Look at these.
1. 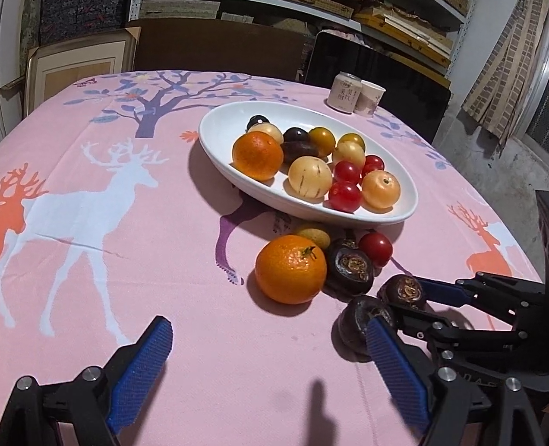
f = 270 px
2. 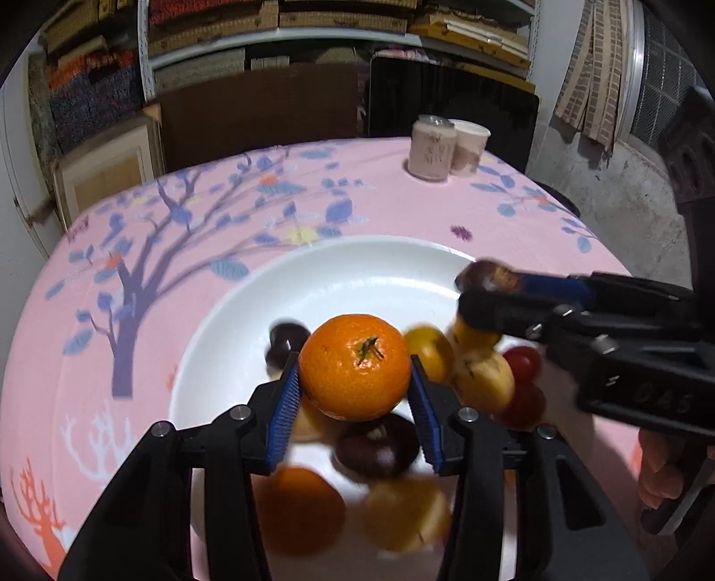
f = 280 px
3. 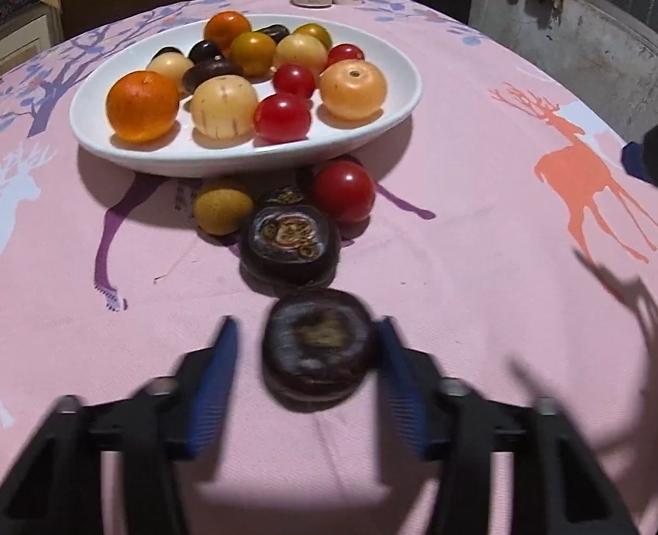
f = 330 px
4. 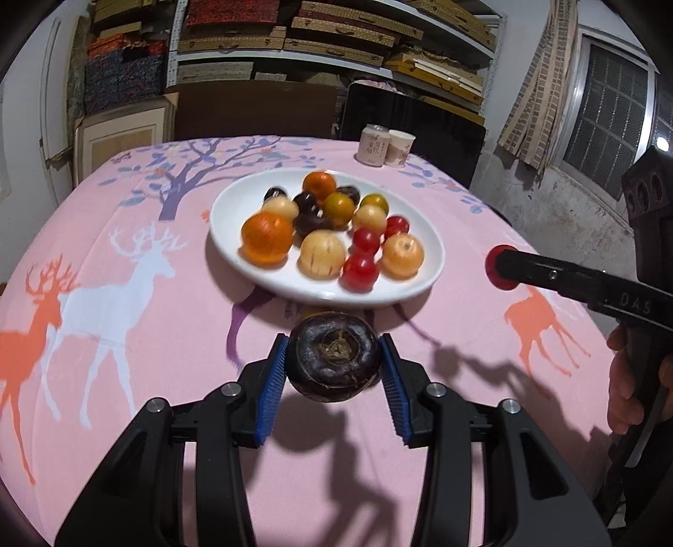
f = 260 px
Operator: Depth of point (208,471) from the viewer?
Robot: Around 4.3 cm.
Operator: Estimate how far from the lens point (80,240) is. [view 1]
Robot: Around 15.9 cm.
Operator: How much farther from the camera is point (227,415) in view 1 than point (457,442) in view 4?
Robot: 5.6 cm.
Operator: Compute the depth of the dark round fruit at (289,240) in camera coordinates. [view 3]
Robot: Around 12.9 cm.
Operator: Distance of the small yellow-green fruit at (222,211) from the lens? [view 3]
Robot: Around 13.5 cm.
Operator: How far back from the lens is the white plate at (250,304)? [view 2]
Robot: Around 17.0 cm.
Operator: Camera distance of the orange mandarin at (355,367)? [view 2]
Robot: Around 9.2 cm.
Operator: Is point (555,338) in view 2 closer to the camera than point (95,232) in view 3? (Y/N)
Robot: Y.
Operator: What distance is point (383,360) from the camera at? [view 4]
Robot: Around 10.8 cm.
